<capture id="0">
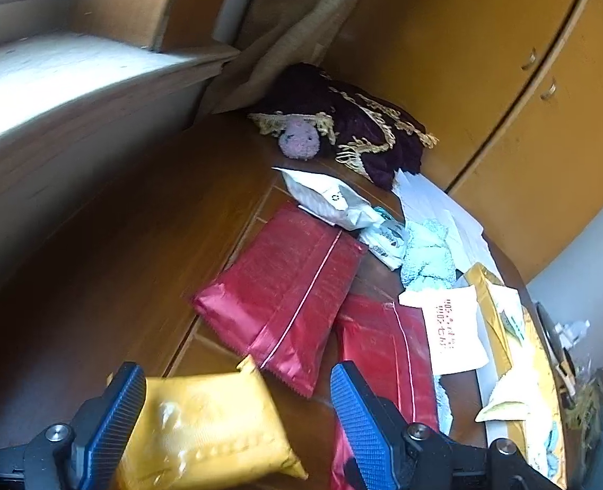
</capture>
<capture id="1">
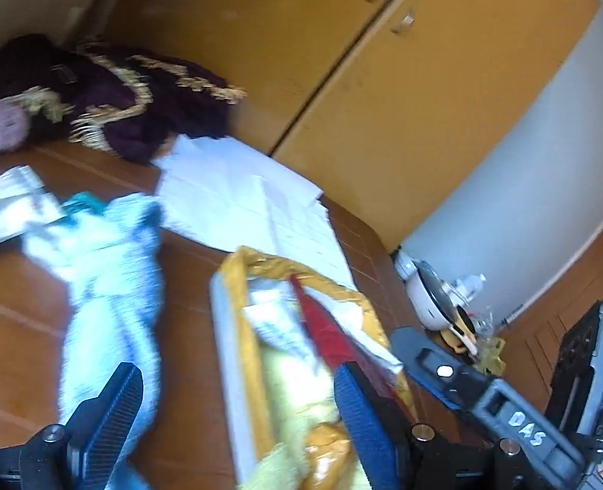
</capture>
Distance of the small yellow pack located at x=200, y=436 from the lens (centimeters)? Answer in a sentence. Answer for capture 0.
The camera sees the small yellow pack located at x=200, y=436 at a depth of 10.3 cm.
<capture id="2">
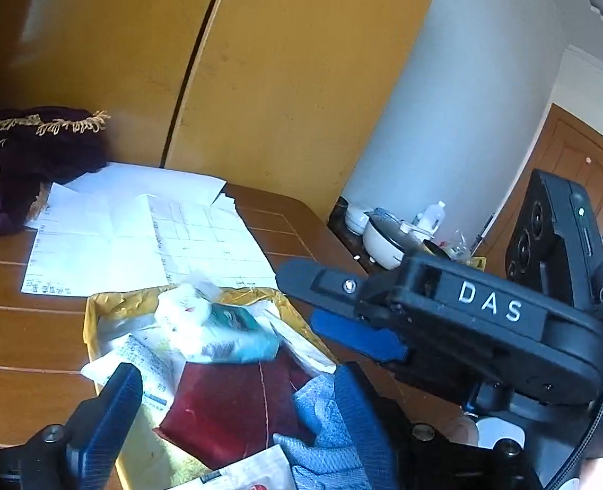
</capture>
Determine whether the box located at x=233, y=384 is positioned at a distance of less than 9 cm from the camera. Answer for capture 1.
nope
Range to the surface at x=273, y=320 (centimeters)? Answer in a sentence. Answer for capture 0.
The camera sees the surface at x=273, y=320 at a depth of 17.2 cm.
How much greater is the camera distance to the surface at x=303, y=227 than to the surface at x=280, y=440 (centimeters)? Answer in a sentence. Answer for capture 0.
The additional distance from the camera to the surface at x=303, y=227, beyond the surface at x=280, y=440, is 14.1 cm.
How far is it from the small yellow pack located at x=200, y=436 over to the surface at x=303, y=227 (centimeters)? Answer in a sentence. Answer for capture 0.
The actual distance between the small yellow pack located at x=200, y=436 and the surface at x=303, y=227 is close to 17.9 cm.
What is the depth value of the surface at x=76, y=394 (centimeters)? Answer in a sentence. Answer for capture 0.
As far as I can tell, the surface at x=76, y=394 is 10.9 cm from the camera.
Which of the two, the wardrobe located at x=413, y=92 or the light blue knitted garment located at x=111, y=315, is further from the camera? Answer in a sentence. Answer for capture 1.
Between the wardrobe located at x=413, y=92 and the light blue knitted garment located at x=111, y=315, the one lying at greater depth is the wardrobe.
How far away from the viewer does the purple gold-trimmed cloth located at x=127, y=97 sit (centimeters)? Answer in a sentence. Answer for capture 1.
From the lens, the purple gold-trimmed cloth located at x=127, y=97 is about 30.8 cm away.
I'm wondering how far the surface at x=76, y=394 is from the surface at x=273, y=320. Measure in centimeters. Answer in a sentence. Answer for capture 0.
The distance separating the surface at x=273, y=320 and the surface at x=76, y=394 is roughly 10.8 cm.
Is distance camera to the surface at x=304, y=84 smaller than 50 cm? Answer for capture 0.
yep
